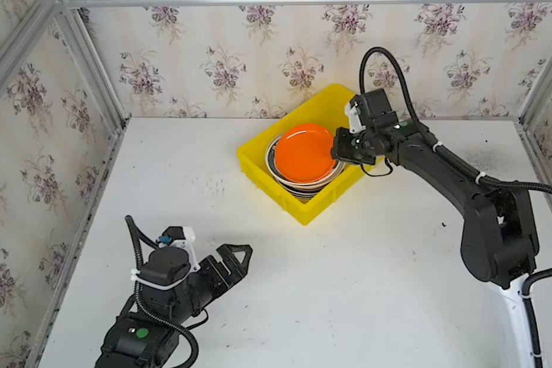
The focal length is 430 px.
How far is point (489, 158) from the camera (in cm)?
116.1
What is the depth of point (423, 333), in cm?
86.6
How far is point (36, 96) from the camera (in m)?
0.920
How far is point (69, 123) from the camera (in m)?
1.041
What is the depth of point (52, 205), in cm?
96.9
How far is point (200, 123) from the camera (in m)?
1.259
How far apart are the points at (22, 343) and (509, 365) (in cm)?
89.2
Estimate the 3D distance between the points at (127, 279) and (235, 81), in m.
0.720
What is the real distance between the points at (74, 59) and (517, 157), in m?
1.175
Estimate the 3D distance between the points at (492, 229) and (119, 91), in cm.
103.9
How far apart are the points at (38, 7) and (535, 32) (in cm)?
115.0
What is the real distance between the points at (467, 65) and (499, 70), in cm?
9.1
